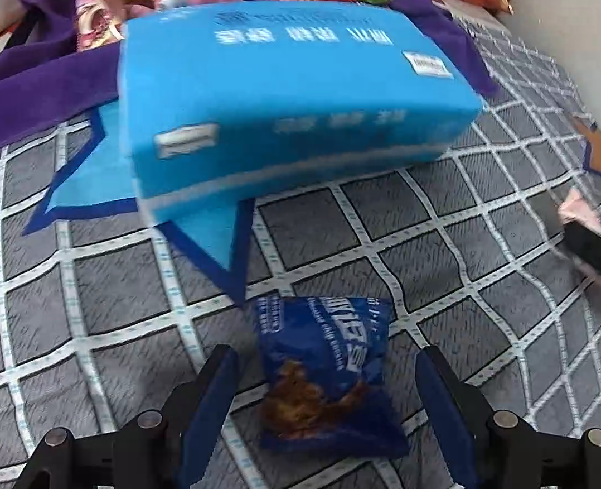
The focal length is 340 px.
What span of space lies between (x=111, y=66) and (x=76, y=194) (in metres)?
0.068

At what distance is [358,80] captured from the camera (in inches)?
4.62

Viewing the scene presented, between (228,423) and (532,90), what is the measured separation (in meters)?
0.394

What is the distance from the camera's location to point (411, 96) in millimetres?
123

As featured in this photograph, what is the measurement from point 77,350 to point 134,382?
27 millimetres

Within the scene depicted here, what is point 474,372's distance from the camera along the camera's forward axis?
0.124m

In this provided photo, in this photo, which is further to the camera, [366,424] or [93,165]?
[93,165]

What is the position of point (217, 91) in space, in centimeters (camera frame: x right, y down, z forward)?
(-2.7, -4.9, 10.1)

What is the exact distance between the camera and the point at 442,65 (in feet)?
0.456

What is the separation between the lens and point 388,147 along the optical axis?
0.149m

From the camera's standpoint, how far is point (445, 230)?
0.165m

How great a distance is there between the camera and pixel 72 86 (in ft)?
0.443

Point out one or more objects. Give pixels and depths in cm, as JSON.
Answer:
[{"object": "dark blue snack packet", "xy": [327, 379], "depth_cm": 10.7}, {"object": "grey checked bedspread", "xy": [54, 323], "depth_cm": 10.9}]

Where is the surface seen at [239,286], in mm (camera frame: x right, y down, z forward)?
(-24, 16, 134)

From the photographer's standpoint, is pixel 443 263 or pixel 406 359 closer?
pixel 406 359

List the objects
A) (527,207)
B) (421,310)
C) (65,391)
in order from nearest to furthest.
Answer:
(65,391) < (421,310) < (527,207)

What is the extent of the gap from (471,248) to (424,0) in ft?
0.737

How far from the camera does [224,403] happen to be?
95 millimetres
